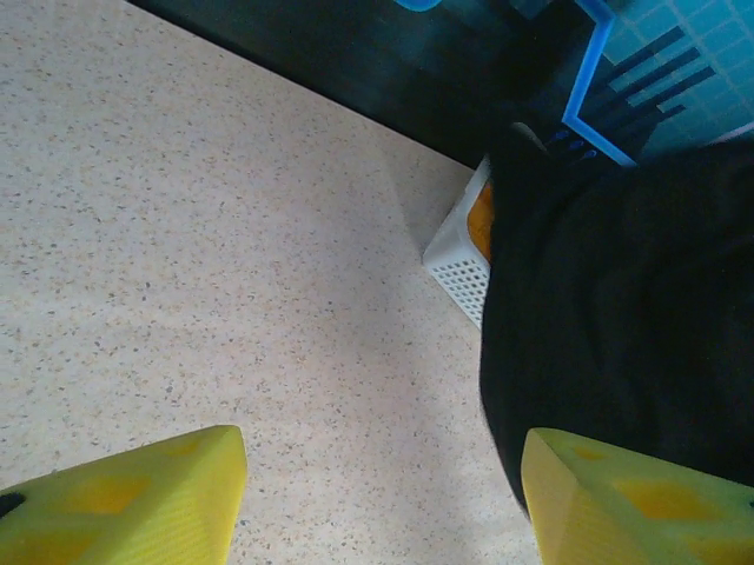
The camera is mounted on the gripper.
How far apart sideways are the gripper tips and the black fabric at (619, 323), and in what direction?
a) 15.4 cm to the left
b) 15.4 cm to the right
b) 15.4 cm to the right
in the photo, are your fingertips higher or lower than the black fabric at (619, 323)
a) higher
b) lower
b) lower
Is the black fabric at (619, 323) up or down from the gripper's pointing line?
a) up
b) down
b) down
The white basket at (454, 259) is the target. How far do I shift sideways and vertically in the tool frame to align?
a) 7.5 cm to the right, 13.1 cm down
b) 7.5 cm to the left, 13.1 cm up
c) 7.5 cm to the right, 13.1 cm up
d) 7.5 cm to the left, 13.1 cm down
a) 7.5 cm to the right, 13.1 cm down
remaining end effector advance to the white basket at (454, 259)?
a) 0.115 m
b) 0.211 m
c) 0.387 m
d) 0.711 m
c) 0.387 m
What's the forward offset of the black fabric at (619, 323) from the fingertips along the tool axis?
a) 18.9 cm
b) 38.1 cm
a) 18.9 cm
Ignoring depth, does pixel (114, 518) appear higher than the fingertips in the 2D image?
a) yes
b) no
b) no
